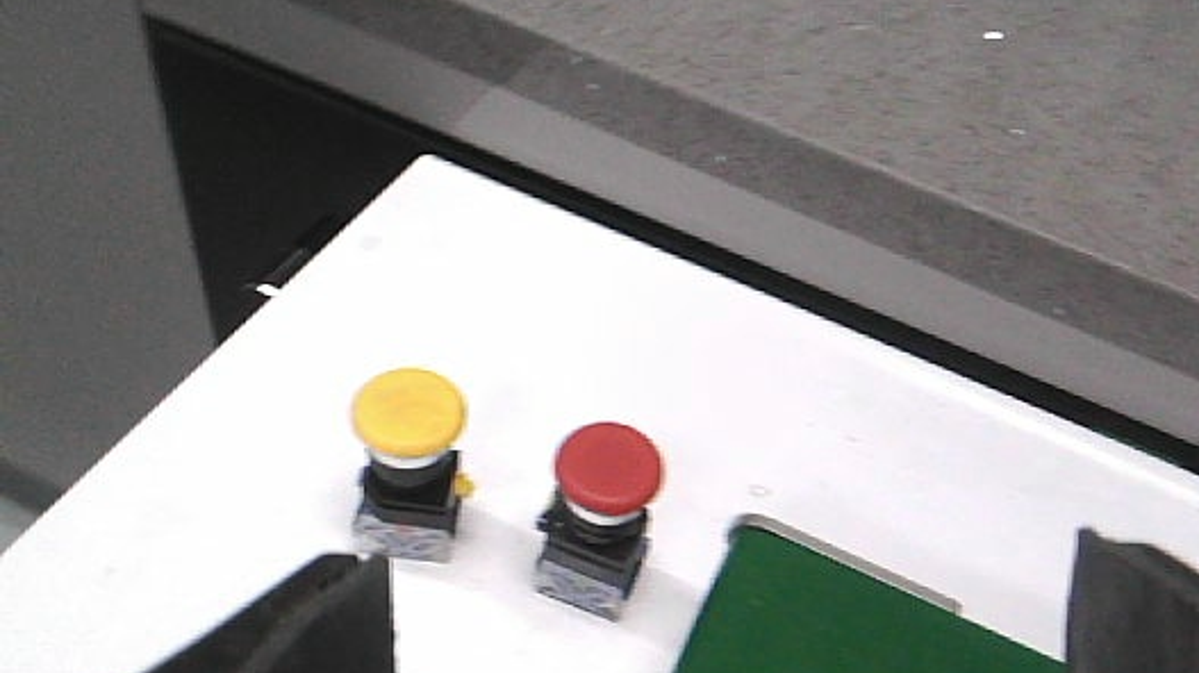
Along the horizontal axis of the image, is the red button at (608, 462) left or right of the yellow button at (406, 410)?
=> right
Is the width of the red button at (608, 462) small enough for fingers that open to 8.5 centimeters?
=> yes
Quick one: the yellow button at (406, 410) narrower than 8.4 centimeters?
=> yes
